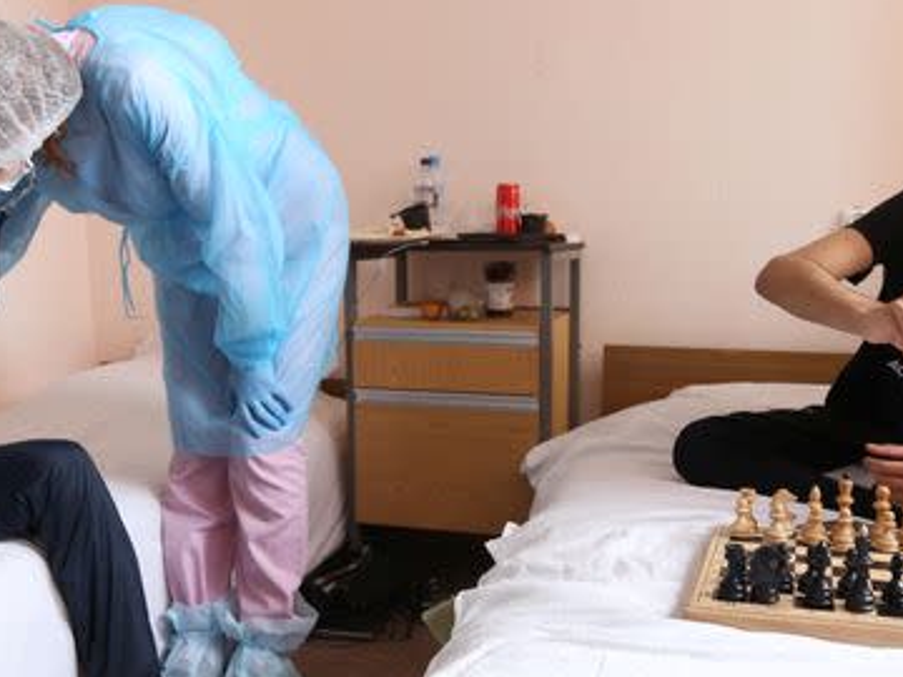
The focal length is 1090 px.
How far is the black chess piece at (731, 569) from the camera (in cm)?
118.8
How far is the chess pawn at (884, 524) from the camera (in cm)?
129.4
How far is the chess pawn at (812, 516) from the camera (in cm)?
128.9
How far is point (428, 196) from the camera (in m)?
2.63
